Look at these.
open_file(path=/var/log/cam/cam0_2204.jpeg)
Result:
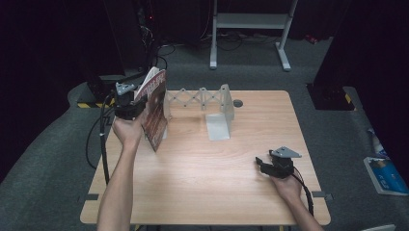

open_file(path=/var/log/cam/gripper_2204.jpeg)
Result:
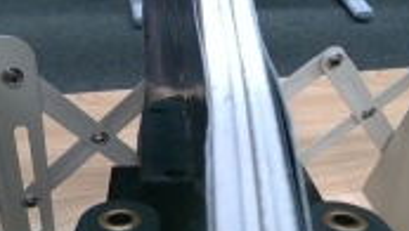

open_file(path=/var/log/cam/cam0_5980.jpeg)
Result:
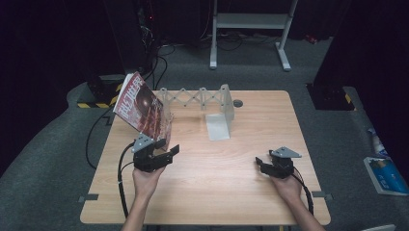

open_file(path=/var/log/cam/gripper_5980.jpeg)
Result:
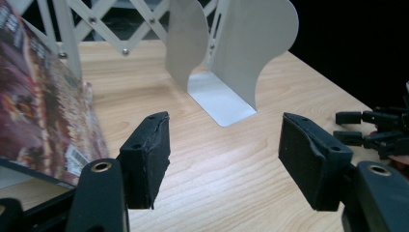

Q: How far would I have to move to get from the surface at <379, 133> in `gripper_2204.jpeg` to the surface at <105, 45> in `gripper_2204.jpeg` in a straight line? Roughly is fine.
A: 124 centimetres
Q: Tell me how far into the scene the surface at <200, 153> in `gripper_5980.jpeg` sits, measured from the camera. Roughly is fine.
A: 27 centimetres
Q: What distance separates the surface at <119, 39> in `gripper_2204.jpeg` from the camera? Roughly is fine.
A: 151 centimetres
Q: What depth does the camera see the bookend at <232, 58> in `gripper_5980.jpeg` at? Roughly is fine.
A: 37 centimetres
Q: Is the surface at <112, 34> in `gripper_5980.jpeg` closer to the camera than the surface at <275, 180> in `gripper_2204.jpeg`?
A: no
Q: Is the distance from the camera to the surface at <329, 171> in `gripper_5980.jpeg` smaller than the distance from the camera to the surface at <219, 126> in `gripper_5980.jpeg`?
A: yes
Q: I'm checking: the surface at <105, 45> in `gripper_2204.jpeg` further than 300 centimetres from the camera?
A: no
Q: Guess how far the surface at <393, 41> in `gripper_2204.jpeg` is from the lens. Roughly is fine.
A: 173 centimetres
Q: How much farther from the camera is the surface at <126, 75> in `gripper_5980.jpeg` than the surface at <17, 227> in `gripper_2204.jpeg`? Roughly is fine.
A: 7 centimetres
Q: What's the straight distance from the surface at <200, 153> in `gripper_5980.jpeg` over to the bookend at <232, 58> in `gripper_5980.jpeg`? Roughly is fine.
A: 19 centimetres
